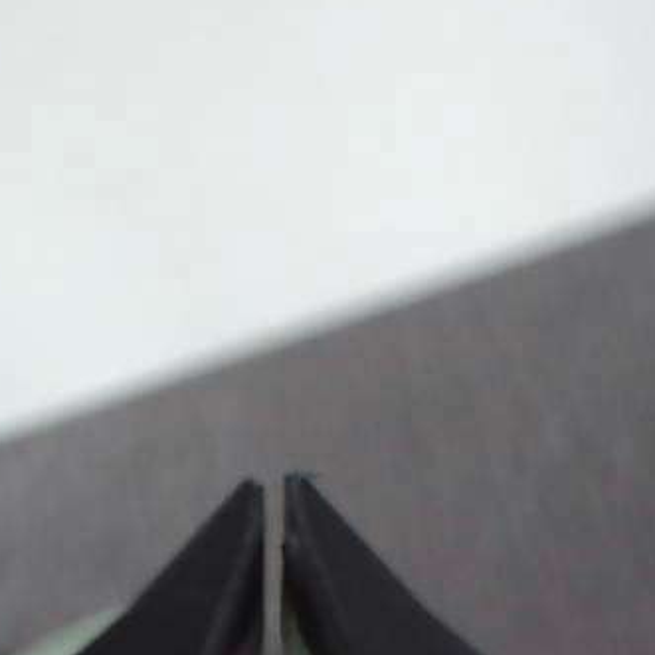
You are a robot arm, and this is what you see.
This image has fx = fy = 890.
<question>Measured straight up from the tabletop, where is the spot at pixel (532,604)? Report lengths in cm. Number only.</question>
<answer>0.0</answer>
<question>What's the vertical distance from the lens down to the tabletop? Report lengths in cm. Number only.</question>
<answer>24.4</answer>
